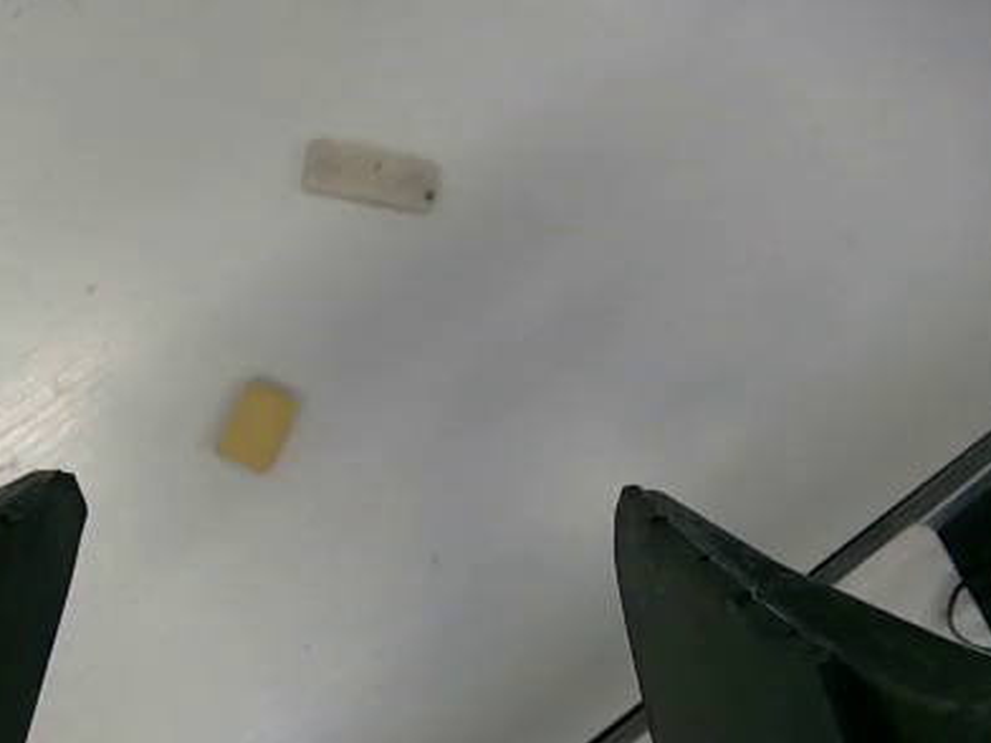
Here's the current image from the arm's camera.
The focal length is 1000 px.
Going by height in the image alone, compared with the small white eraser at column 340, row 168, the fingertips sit lower.
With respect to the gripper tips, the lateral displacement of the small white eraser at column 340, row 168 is 1.3cm left.
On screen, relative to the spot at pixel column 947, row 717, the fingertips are higher.
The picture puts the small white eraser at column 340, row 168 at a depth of 40.5cm.
